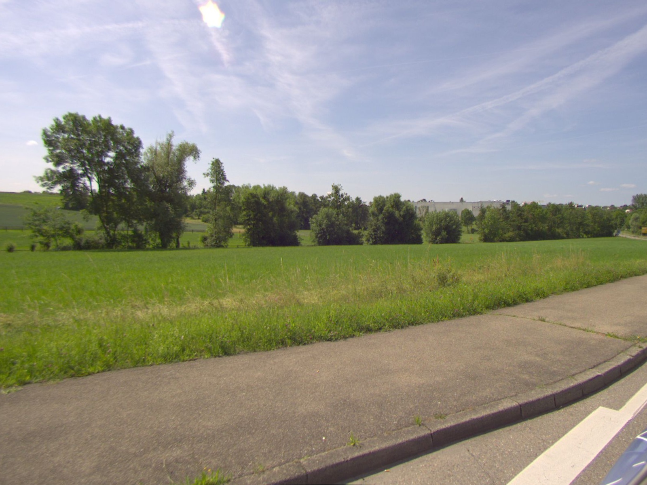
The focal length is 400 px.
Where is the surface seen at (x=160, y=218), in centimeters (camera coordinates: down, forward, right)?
(-361, 6326, -2558)

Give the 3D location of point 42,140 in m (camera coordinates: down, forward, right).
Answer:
(-13.42, 54.67, -38.21)

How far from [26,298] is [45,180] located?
174 feet

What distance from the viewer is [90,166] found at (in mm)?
55544

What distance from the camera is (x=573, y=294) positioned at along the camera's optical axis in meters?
9.10

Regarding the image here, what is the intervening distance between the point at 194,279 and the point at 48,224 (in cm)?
5252

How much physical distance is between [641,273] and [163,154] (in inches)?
2513

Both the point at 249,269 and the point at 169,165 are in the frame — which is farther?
the point at 169,165

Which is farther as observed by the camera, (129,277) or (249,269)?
(249,269)

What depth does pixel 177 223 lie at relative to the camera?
66.6 meters

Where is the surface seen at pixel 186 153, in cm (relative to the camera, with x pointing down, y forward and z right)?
(-1478, 6927, -2369)

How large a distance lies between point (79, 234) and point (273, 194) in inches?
1294

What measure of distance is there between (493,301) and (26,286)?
1526 cm

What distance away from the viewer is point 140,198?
5981 centimetres

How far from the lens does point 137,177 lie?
205 feet

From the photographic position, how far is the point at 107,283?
15.0 m

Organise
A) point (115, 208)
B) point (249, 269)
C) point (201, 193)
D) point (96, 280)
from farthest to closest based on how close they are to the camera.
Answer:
point (201, 193) > point (115, 208) > point (249, 269) > point (96, 280)

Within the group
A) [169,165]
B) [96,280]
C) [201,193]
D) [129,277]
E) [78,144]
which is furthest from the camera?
[201,193]

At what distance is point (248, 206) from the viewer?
75815 millimetres

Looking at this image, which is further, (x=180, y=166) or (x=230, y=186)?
(x=230, y=186)

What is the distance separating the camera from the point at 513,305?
770cm

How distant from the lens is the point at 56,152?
54075 millimetres

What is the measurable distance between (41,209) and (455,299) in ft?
206
